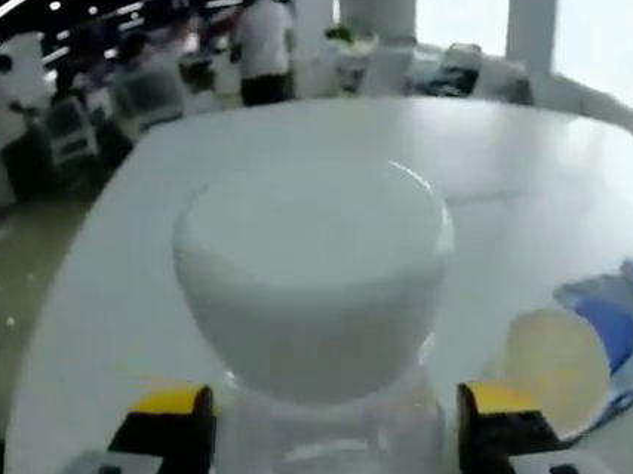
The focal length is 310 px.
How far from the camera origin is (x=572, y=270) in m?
0.258

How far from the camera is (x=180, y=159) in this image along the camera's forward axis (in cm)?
51.9

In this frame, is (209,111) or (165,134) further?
(209,111)

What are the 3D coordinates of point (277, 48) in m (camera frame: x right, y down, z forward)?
(-0.319, -1.505, 2.178)

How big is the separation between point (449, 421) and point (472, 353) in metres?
0.058

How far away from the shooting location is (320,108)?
741mm

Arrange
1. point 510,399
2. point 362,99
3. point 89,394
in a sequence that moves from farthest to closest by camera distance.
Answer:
point 362,99 → point 89,394 → point 510,399

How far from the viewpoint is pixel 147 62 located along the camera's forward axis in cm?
161.7

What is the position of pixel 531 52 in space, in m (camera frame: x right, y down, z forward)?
(1.875, -1.699, 1.970)

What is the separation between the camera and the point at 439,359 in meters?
0.197

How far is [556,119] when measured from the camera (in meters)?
0.876

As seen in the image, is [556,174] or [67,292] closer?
[67,292]

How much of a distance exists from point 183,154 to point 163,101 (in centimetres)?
161.5

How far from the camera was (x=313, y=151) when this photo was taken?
0.502 metres

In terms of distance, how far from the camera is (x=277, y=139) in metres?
0.558

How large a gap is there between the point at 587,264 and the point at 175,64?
2.136m

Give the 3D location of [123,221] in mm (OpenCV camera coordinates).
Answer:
(-255, -24, 362)

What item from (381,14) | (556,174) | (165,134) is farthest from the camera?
(381,14)

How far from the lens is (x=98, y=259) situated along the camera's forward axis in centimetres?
30.0

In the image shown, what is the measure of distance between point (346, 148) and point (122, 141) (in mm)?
2497

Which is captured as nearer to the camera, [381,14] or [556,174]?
[556,174]

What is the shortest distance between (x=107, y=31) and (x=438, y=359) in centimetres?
346.8

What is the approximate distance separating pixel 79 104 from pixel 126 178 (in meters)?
2.129
